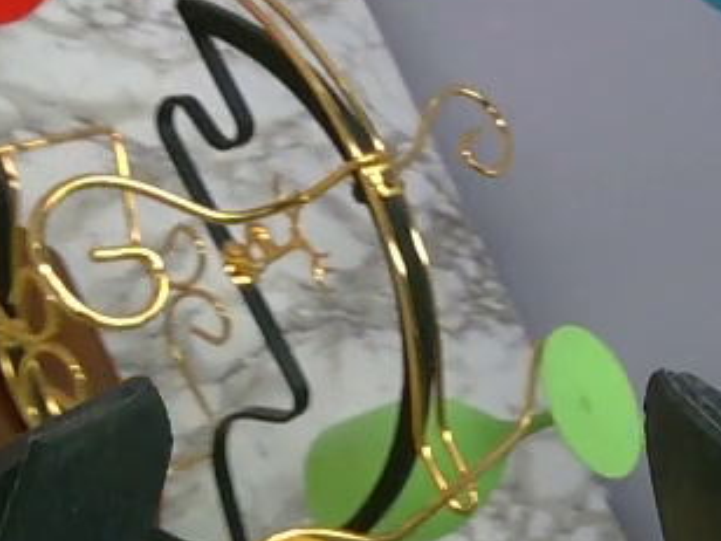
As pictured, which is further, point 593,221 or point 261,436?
point 593,221

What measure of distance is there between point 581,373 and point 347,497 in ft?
0.453

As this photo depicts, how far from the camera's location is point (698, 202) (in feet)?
2.802

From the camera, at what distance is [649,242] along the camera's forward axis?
2.922 feet

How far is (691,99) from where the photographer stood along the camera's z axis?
0.847 meters

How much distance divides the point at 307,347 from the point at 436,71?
0.437 meters

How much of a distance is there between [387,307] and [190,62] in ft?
0.851

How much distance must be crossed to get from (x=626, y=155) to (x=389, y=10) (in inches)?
12.83

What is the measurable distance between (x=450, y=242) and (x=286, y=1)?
11.15 inches

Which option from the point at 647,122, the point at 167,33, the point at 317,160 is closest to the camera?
the point at 167,33

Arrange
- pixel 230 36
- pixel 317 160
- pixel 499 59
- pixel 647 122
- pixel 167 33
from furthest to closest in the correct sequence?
pixel 499 59
pixel 647 122
pixel 317 160
pixel 167 33
pixel 230 36

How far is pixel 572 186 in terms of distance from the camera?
93.5cm

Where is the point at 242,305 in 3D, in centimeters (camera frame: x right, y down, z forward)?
(-8.4, 2.5, 67.6)

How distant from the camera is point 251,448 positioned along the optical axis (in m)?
0.623

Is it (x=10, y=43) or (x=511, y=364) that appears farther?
(x=511, y=364)

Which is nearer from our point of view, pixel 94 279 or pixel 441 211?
pixel 94 279

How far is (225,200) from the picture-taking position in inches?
28.13

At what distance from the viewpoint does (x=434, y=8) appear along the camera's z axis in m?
1.013

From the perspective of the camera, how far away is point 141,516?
0.457ft

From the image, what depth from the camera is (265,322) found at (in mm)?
389

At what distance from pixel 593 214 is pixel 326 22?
0.334m

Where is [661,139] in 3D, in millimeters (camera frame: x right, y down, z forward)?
(293, -128, 871)

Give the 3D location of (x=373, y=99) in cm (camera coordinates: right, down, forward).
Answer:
(1.5, -17.3, 93.3)
